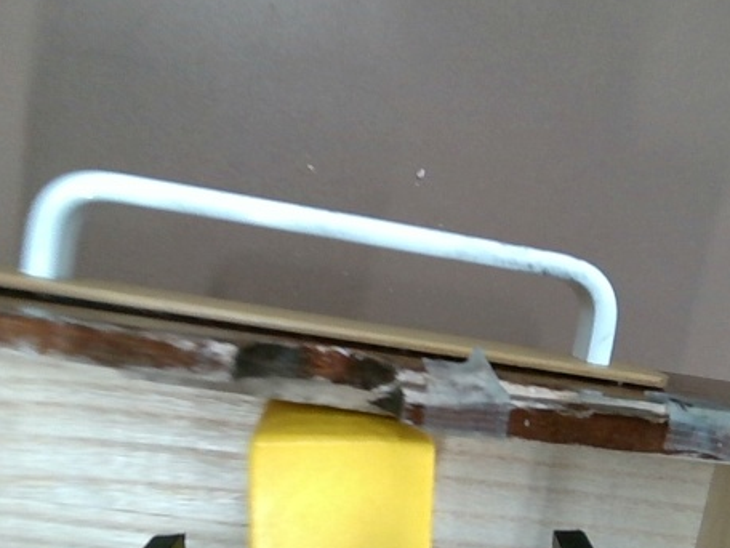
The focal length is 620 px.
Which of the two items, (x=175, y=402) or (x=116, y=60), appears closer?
(x=175, y=402)

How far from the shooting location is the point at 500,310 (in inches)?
12.85

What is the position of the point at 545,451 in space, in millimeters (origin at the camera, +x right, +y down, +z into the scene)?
(62, 61, 206)

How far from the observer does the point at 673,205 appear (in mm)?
324

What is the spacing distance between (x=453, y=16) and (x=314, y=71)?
0.073 metres

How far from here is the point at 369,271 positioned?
321 millimetres

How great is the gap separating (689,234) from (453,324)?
138 millimetres

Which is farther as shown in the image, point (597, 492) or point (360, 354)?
point (597, 492)

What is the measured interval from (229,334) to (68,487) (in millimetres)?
100

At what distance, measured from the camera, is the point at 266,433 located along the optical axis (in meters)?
0.152

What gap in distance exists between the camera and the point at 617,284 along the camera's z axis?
1.074ft

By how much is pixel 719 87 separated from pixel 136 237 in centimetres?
30.8

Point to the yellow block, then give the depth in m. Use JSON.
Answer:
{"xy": [340, 505], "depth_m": 0.152}

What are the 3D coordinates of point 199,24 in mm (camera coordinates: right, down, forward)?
(-77, -116, 304)

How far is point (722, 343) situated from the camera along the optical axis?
33.4cm

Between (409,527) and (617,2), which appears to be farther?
(617,2)

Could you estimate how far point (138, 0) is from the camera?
0.989 ft

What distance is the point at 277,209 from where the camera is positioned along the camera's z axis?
0.172m
